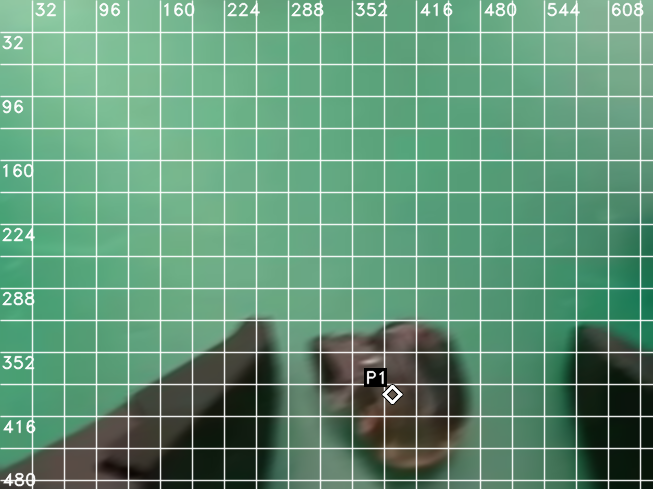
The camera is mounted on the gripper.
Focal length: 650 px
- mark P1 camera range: 0.10 meters
